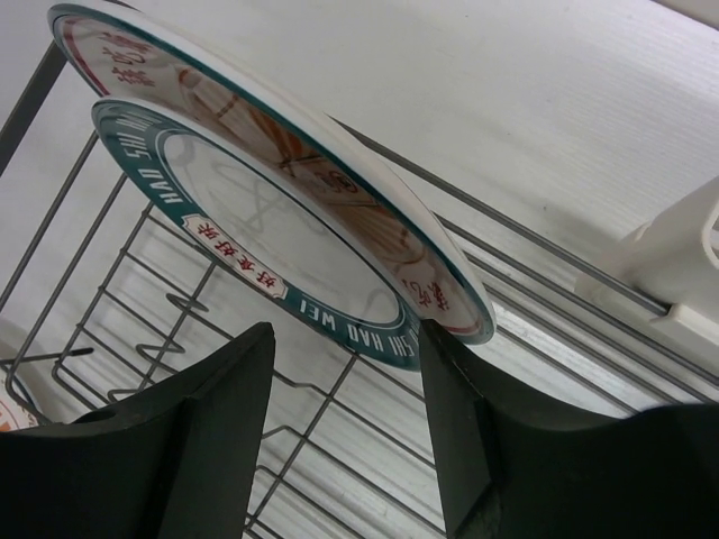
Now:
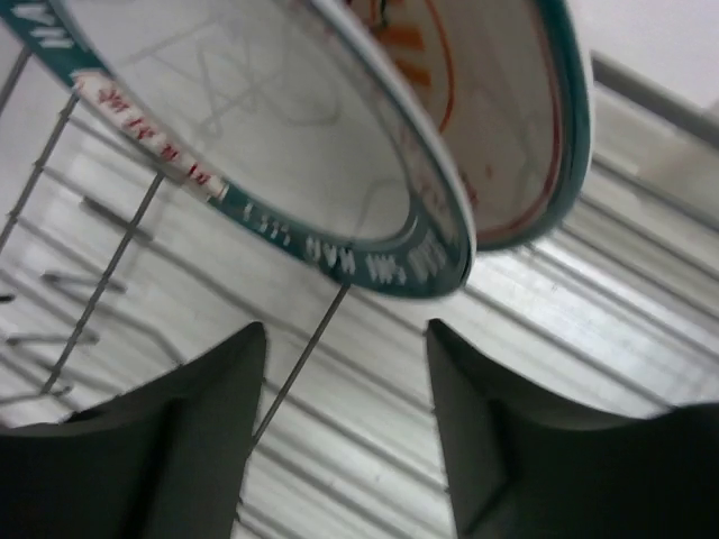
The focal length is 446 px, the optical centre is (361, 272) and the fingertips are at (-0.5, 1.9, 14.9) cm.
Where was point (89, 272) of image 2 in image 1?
[155, 333]
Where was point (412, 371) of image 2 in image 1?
[412, 423]
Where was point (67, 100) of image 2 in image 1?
[148, 204]
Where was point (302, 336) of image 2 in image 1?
[322, 391]
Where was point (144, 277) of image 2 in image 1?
[199, 339]
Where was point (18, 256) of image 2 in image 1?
[100, 317]
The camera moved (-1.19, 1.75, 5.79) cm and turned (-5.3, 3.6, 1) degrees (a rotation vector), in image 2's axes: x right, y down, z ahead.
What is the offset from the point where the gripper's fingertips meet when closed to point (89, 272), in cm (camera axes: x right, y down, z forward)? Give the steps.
In image 1: (155, 333)
Lens distortion: small
Corrected for the turn = (155, 333) rotated by (5.3, -3.6, -1) degrees = (123, 297)
Shift in x = 123 - 89 = 34 px
Pixels from centre = 123 - 361 = -238 px
Depth = (focal length · move right - pixels from centre · move ahead) / shift = (446 · (-1.19) - (-238) · 5.79) / 34 = (-530.74 - (-1378.02)) / 34 = 847.28 / 34 = 24.9 cm
Right of the camera ≈ -15.4 cm
Down from the camera ≈ 0.0 cm
Offset = (right, down, depth) - fingertips = (-15.4, 0.0, 24.9) - (-0.5, 1.9, 14.9) = (-14.9, -1.9, 10.0) cm
Would the fingertips close on that exact spot? no
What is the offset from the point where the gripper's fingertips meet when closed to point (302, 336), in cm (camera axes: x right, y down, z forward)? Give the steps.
In image 1: (322, 391)
Lens distortion: small, but there's too little parallax to triangulate reliably
Depth ≈ 24.1 cm
Right of the camera = (x - centre x) · depth / focal length = (302 - 361) · 24.1 / 446 = -3.2 cm
Down from the camera = (y - centre y) · depth / focal length = (336 - 272) · 24.1 / 446 = 3.5 cm
Offset = (right, down, depth) - fingertips = (-3.2, 3.5, 24.1) - (-0.5, 1.9, 14.9) = (-2.7, 1.6, 9.2) cm
Would the fingertips close on that exact spot? no
